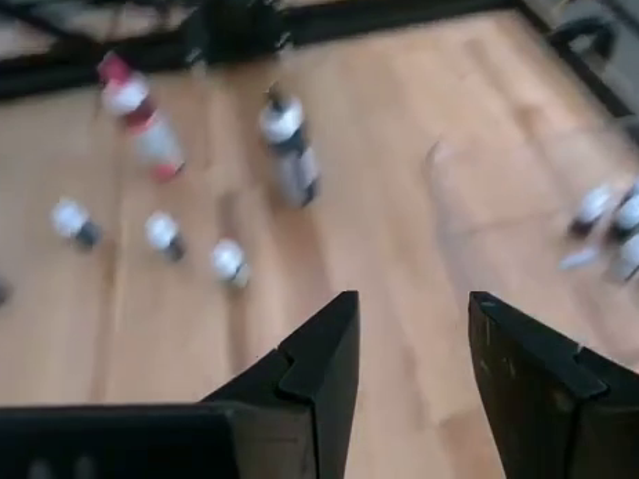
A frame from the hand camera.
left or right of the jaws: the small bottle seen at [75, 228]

To bring the tool in line with the small bottle seen at [75, 228], nudge it left.

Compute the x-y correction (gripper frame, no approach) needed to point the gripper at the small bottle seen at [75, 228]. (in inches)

In the gripper frame, pointing the fingers straight at the small bottle seen at [75, 228] calls for a shift of 10.4 in left and 2.9 in down.

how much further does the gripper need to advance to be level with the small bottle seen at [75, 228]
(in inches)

The forward offset of the small bottle seen at [75, 228] from the gripper's fingertips along the gripper's axis is 9.9 in.

